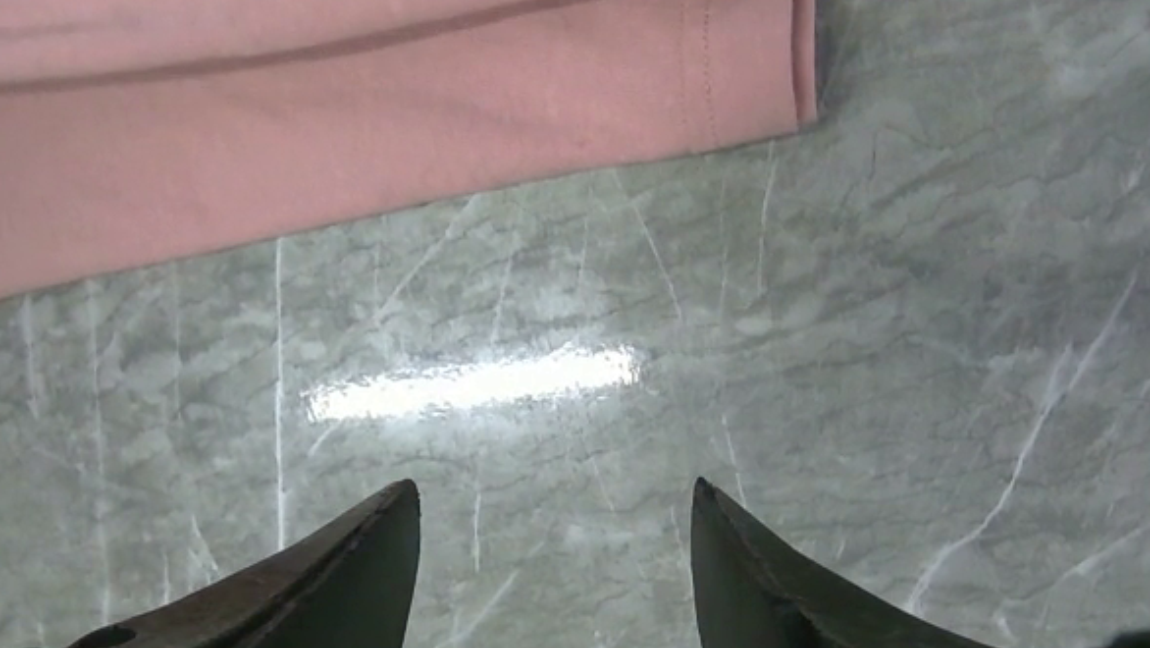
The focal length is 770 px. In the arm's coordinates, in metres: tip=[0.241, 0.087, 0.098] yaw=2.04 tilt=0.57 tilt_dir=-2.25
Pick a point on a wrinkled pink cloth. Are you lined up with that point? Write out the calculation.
Wrinkled pink cloth: at (152, 101)
Spot straight below the gripper: (641, 367)
Offset right in the image ≈ -0.153 m
Offset up in the image ≈ 0.076 m
Image right, in the arm's axes = (cos(yaw), sin(yaw)) = (cos(2.04), sin(2.04)) = (-0.452, 0.892)
Image up, in the arm's axes = (-sin(yaw), cos(yaw)) = (-0.892, -0.452)
Move = offset right × image right + offset up × image up = -0.153 × (-0.452, 0.892) + 0.076 × (-0.892, -0.452) = (0.001, -0.171) m
New position = tip + move = (0.241, 0.087) + (0.001, -0.171) = (0.242, -0.084) m
Length of the move = √(0.001² + (-0.171)²) = 0.171 m
Lined up (within 0.02 m)? 0.171 ≥ 0.02, so no
